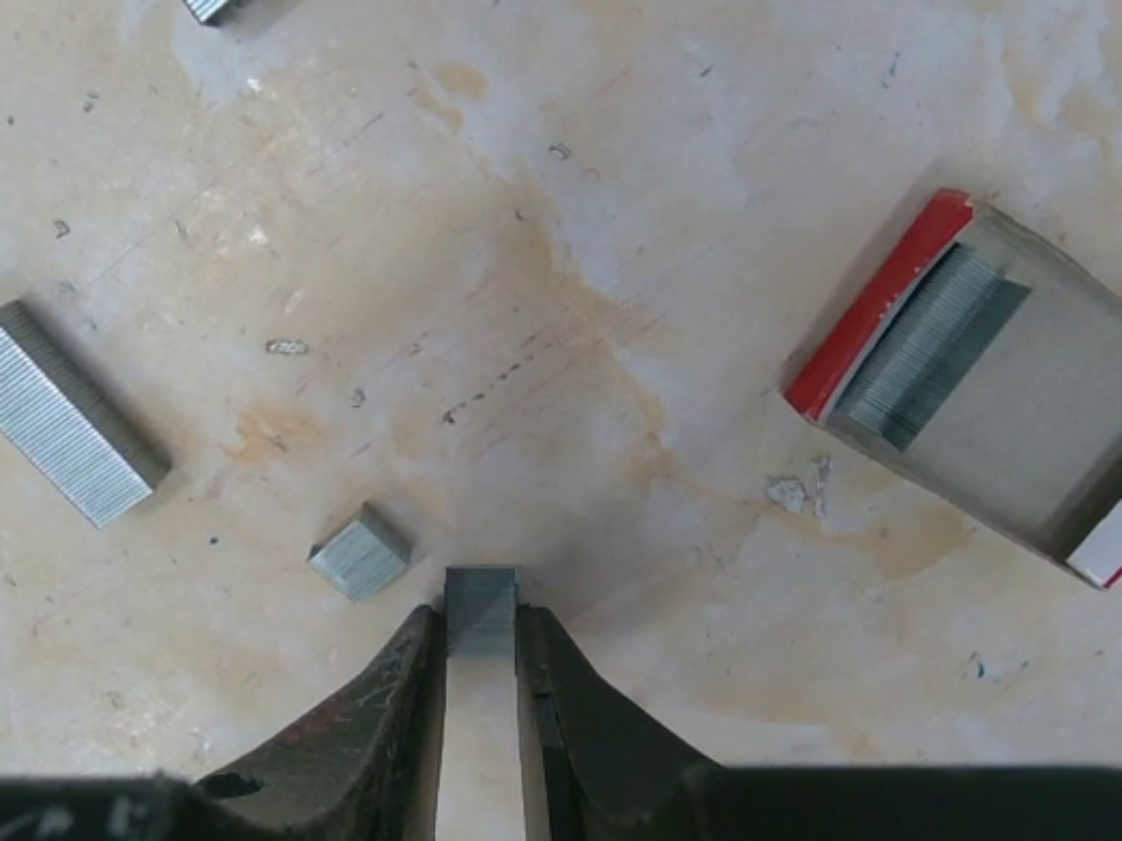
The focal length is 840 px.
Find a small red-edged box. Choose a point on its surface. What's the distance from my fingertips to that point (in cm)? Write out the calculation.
Where the fingertips would meet: pixel (484, 621), depth ≈ 14.9 cm
Small red-edged box: pixel (985, 370), depth ≈ 13.6 cm
Forward = object depth − fingertip depth = 13.6 − 14.9 = -1.3 cm
Right of the fingertips ≈ 8.2 cm
Down from the fingertips ≈ -4.2 cm
Total distance = √(forward² + right² + down²) = √((-1.3)² + 8.2² + (-4.2)²) = 9.3 cm
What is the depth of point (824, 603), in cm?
15.5
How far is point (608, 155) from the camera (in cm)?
11.9
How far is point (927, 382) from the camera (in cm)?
13.0
